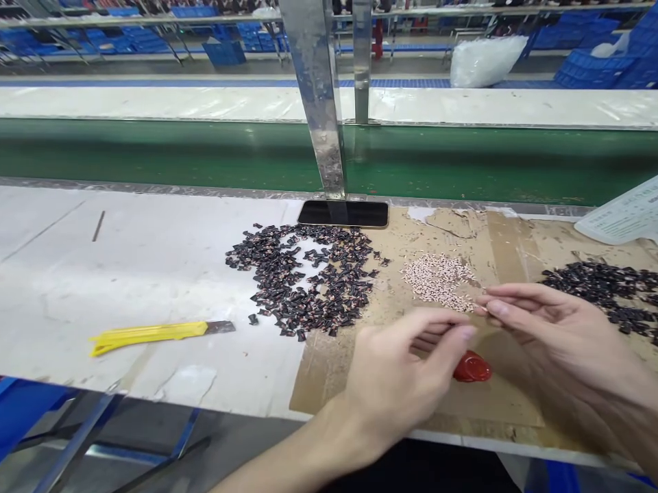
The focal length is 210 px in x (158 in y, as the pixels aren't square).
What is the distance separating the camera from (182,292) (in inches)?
13.65

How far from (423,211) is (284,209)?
26.5 cm

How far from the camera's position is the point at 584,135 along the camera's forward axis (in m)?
0.481

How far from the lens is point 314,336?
0.886 ft

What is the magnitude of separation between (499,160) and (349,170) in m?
0.366

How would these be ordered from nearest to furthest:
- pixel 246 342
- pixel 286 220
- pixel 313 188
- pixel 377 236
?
pixel 246 342
pixel 377 236
pixel 286 220
pixel 313 188

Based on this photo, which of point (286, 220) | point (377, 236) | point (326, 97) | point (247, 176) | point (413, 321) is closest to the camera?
point (413, 321)

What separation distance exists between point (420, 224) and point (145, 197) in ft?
1.836

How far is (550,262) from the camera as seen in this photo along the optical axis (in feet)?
0.931

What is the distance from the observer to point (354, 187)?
45.5 cm

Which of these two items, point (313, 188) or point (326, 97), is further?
point (313, 188)

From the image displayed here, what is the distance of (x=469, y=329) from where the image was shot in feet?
0.524

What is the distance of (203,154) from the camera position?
0.588 m

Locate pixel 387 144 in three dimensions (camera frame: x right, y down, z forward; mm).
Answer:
(158, -363, 555)

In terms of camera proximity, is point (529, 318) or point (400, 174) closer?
point (529, 318)

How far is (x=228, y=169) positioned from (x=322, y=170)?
1.023 feet

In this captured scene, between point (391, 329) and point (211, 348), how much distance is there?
0.821ft

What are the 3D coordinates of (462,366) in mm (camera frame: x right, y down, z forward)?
(137, 162, 202)

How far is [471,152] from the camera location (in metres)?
0.499

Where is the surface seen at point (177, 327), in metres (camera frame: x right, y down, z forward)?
(-0.193, 0.138, 0.301)

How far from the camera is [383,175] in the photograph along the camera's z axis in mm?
476

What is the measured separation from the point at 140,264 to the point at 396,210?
450mm

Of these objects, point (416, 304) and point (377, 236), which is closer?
point (416, 304)
